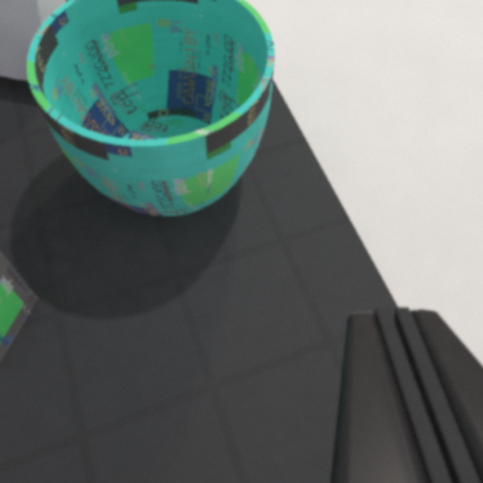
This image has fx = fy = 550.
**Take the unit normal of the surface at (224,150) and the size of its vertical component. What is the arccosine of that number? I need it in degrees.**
88

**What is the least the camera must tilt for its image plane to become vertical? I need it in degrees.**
62

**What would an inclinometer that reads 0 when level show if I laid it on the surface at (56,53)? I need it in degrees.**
88

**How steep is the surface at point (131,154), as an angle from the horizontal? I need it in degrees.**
90

